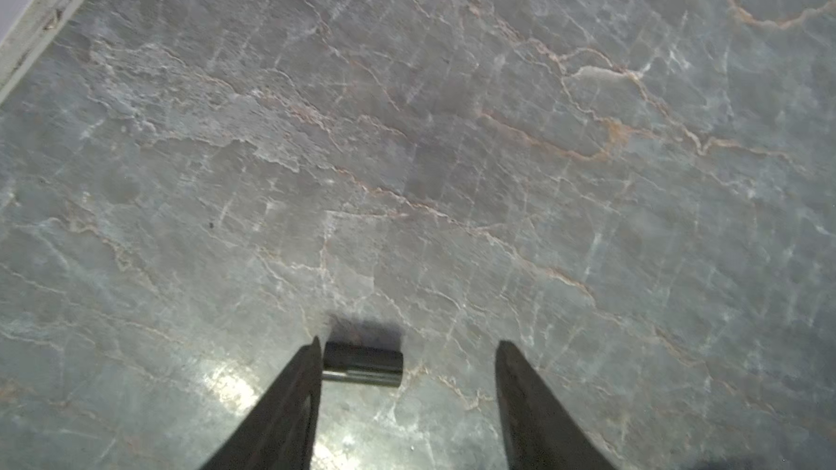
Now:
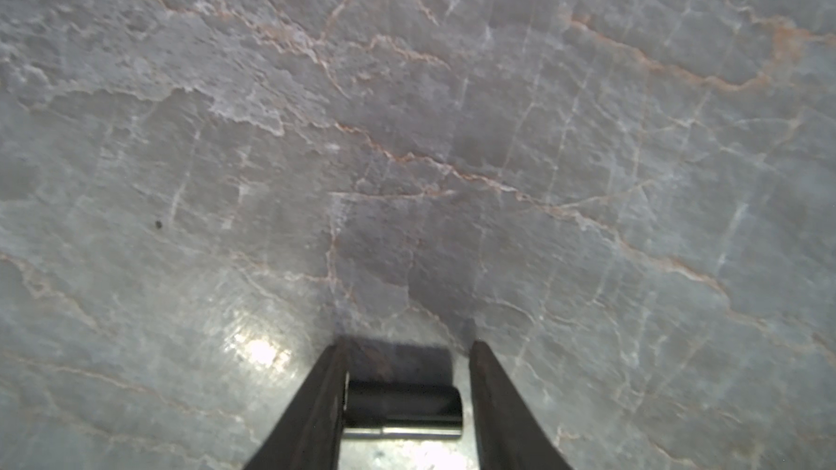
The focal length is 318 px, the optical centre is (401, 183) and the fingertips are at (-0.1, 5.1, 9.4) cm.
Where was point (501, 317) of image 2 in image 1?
[436, 303]
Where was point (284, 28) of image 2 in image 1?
[305, 108]
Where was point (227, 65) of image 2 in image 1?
[267, 128]
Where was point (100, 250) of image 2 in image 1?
[170, 240]
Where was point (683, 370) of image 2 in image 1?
[566, 351]
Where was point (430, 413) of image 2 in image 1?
[383, 365]
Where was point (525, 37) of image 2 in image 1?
[453, 121]
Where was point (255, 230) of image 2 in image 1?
[274, 233]
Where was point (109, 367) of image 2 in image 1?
[162, 324]
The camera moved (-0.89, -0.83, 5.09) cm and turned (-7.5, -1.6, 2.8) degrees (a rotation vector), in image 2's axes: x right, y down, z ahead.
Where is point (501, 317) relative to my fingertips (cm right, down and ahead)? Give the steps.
In image 1: (436, 303)
Lens distortion: small
With the camera's turn undone = (436, 303) rotated by (7.5, 1.6, -2.8) degrees = (448, 256)
Shift in y = 256 - 317 = -61 px
Pixels from centre = 256 - 183 = 73 px
Depth = (focal length * move down - pixels from centre * move ahead) / shift = (318 * (-0.83) - 73 * 5.09) / (-61) = (-263.94 - 371.57) / (-61) = -635.51 / (-61) = 10.4 cm
Right of the camera ≈ 3.3 cm
Down from the camera ≈ 4.1 cm
From the fingertips = (right, down, depth) - fingertips = (3.3, 4.1, 10.4) - (-0.1, 5.1, 9.4) = (3.4, -1.0, 1.0) cm
Between the fingers? maybe
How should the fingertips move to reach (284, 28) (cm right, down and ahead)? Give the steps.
In image 1: (305, 108)
Lens distortion: small
With the camera's turn undone = (305, 108) rotated by (7.5, 1.6, -2.8) degrees = (306, 68)
Shift in y = 68 - 28 = 40 px
Pixels from centre = 68 - 183 = -115 px
Depth = (focal length * move down - pixels from centre * move ahead) / shift = (318 * (-0.83) - (-115) * 5.09) / 40 = (-263.94 - (-585.35)) / 40 = 321.41 / 40 = 8.0 cm
Right of the camera ≈ -3.0 cm
Down from the camera ≈ -3.7 cm
From the fingertips = (right, down, depth) - fingertips = (-3.0, -3.7, 8.0) - (-0.1, 5.1, 9.4) = (-2.9, -8.8, -1.4) cm
Between the fingers? no
